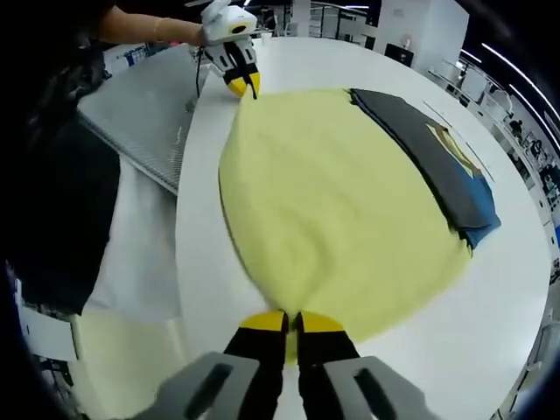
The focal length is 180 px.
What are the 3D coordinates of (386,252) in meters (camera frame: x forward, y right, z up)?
(0.137, 0.082, -0.023)

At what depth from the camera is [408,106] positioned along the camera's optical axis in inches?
10.81

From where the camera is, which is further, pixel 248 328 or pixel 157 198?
pixel 157 198

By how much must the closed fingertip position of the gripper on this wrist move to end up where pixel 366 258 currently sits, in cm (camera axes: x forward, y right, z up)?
(0.7, 5.0, 2.9)

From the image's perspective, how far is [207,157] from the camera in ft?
0.608

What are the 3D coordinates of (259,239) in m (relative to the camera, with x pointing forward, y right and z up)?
(0.133, -0.021, -0.010)

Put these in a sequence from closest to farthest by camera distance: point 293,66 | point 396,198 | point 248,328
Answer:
1. point 248,328
2. point 396,198
3. point 293,66

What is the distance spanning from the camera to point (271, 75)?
31.9cm

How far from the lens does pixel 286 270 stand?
123 millimetres

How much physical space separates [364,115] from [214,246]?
267mm

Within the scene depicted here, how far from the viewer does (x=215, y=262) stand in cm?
13.3

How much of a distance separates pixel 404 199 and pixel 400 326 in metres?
0.120

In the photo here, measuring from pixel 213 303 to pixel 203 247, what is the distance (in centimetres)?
4.6

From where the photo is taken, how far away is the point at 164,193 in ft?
0.647

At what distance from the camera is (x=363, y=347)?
0.104 m

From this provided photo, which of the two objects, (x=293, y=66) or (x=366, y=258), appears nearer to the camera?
(x=366, y=258)

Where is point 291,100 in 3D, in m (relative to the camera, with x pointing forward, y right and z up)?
(0.245, 0.006, 0.199)

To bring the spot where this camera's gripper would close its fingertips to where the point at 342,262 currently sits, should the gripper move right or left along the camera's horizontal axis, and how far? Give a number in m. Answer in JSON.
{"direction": "right", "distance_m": 0.029}

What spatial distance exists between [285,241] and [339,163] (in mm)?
104

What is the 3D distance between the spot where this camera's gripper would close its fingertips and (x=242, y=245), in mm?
61

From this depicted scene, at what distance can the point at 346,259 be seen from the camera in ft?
0.435

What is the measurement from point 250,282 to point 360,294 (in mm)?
81

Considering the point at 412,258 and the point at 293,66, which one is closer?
the point at 412,258

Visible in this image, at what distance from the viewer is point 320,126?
21.0 cm

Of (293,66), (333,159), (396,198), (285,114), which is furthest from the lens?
(293,66)

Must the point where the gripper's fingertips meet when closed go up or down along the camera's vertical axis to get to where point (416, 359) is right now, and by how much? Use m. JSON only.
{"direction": "down", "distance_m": 0.055}

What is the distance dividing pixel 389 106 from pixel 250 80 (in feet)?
0.822
